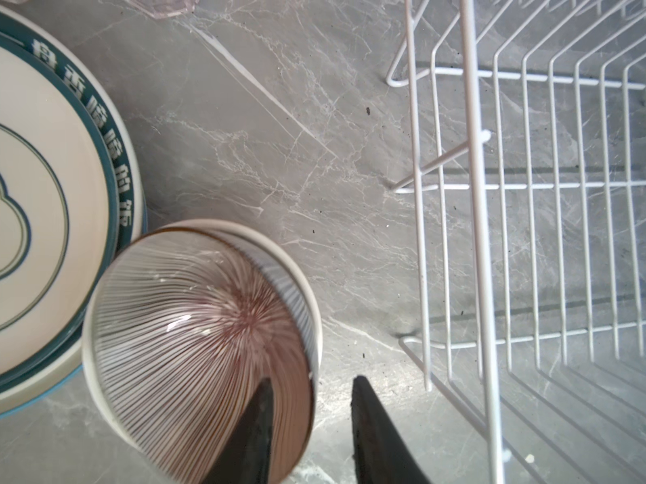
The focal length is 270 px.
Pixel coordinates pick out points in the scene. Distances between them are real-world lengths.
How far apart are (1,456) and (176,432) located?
6.09 inches

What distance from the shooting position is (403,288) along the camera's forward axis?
22.0cm

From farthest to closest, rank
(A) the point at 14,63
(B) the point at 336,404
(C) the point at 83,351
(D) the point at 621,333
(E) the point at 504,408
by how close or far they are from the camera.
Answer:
(D) the point at 621,333 > (E) the point at 504,408 > (B) the point at 336,404 > (A) the point at 14,63 > (C) the point at 83,351

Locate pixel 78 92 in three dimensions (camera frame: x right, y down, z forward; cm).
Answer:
(-13.5, -7.7, 14.3)

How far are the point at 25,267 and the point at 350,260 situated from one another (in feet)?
0.64

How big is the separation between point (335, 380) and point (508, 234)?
7.39 inches

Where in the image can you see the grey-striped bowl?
[196,335]

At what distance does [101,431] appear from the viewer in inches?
6.93

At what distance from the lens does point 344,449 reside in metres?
0.21

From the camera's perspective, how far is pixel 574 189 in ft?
0.84

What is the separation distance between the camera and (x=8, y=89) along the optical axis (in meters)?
0.14

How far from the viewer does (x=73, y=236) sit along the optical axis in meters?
0.14

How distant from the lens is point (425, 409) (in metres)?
0.22

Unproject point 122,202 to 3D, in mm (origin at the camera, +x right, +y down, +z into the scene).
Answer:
(-109, -20, 143)

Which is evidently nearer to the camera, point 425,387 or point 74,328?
point 74,328

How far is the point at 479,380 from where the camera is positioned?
0.23 meters

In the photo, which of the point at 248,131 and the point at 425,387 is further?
the point at 425,387

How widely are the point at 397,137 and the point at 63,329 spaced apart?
0.25 metres
